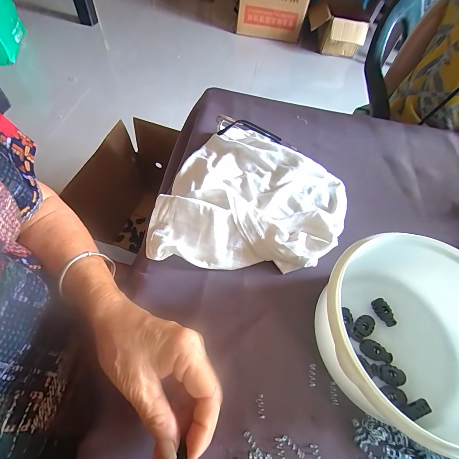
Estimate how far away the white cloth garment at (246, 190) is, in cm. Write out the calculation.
Opposite edges: (155, 203), (346, 202)
Physical size ≈ 23.6 cm
Size in the image = √((346 - 155)² + (203 - 202)²) = 191 px
Focal length ≈ 260 px
Distance = focal length · physical size / size in the image = 260 · 23.6 / 191 = 32.1 cm
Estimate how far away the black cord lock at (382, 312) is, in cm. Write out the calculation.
Opposite edges: (375, 299), (392, 326)
Physical size ≈ 3.3 cm
Size in the image = √((392 - 375)² + (326 - 299)²) = 32 px
Distance = focal length · physical size / size in the image = 260 · 3.3 / 32 = 26.8 cm
